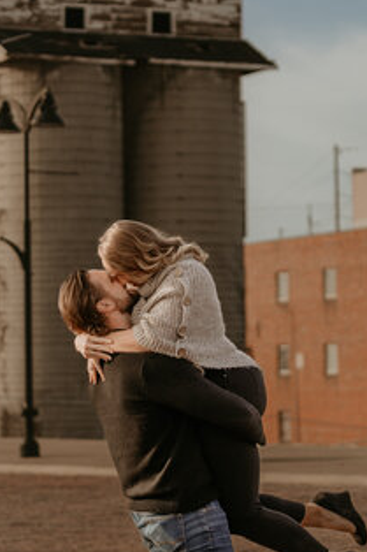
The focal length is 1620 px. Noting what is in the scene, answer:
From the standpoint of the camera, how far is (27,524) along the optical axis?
57.0ft

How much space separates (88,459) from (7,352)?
54.7ft

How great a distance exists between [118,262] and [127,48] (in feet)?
132

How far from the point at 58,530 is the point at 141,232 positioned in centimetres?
1131

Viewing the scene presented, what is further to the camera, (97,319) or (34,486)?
(34,486)

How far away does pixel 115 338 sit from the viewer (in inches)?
228

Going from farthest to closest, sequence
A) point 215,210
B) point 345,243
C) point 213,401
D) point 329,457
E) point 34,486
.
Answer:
point 345,243
point 215,210
point 329,457
point 34,486
point 213,401

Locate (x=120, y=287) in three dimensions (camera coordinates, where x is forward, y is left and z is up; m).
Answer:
(5.93, 0.23, -0.04)

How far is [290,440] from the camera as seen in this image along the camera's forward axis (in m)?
68.1

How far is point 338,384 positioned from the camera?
66.5m

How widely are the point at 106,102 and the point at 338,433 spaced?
25.8m

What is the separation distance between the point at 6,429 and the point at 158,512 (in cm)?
3884

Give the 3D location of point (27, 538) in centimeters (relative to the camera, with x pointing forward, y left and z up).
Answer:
(1587, 154, -258)

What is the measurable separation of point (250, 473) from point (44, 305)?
37099 millimetres

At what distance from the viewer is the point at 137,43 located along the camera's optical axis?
1806 inches

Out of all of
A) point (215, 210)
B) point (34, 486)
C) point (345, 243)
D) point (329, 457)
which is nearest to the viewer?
point (34, 486)

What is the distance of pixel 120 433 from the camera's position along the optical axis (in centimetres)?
584

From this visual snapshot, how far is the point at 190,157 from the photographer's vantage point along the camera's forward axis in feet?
146

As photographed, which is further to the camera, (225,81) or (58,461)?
(225,81)

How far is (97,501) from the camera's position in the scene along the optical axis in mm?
20108

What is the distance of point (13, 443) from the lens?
115ft

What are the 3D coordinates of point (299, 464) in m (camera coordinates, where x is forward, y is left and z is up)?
(25.40, -1.81, -2.96)
